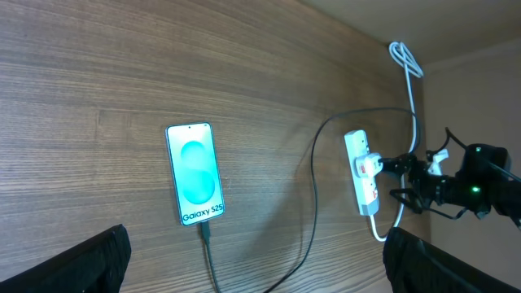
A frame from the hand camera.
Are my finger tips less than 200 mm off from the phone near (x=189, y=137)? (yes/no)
no
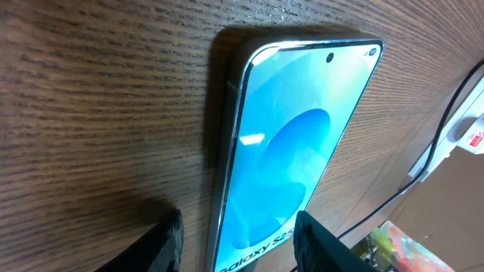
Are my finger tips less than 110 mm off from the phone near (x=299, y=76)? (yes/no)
yes
